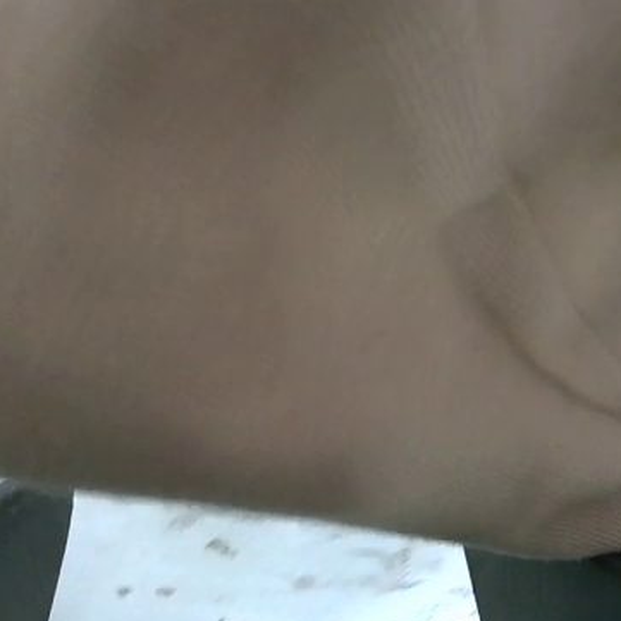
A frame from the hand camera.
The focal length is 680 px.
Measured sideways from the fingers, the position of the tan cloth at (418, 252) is 2.3 centimeters right.
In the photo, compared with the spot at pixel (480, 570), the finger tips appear higher.
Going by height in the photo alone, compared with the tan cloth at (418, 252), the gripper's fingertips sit lower.
